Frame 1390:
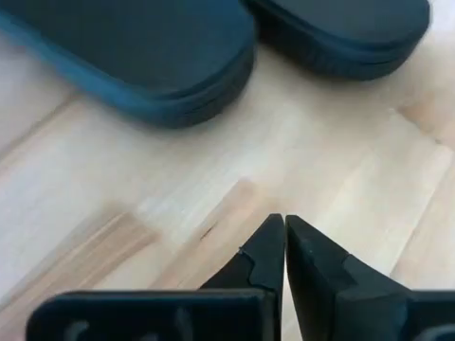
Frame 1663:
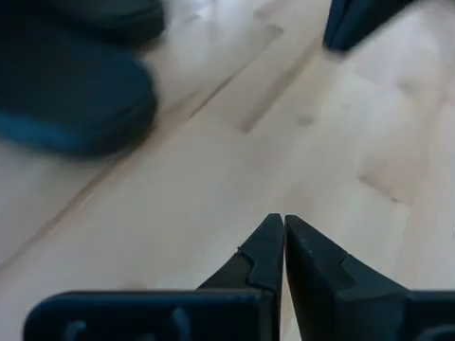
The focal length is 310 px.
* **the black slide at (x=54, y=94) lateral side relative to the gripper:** left
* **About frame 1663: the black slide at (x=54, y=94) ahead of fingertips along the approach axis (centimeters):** 10
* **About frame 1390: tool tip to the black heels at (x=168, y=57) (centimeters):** 10
